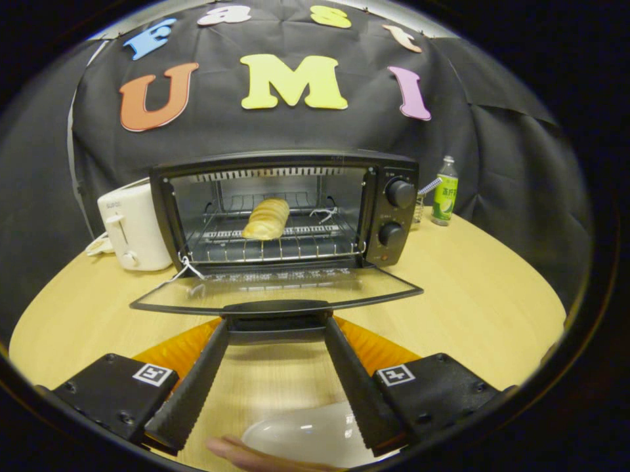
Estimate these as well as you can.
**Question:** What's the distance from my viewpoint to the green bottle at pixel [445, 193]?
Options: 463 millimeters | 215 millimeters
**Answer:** 463 millimeters

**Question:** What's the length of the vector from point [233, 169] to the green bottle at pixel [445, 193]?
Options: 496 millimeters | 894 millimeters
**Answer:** 496 millimeters

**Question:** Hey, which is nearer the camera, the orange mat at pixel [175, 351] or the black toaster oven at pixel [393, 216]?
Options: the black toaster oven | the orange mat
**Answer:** the orange mat

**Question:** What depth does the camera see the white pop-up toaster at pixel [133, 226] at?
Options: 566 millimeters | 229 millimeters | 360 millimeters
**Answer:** 229 millimeters

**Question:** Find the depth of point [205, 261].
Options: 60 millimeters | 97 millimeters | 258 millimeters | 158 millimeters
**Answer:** 258 millimeters

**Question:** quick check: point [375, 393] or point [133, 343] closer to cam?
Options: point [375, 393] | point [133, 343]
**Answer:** point [375, 393]

